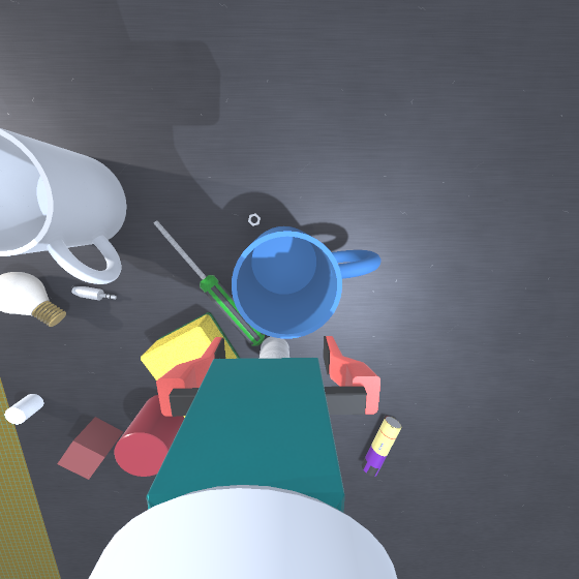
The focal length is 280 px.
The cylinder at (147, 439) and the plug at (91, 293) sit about 138mm from each other.
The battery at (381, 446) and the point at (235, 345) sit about 188mm from each other.
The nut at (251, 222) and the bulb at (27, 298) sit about 196mm from each other.
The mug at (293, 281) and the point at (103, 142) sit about 196mm from each other.
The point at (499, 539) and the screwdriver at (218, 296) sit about 474mm from each other.
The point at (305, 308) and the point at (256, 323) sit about 49mm from each other.
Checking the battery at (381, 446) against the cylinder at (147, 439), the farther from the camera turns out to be the battery.
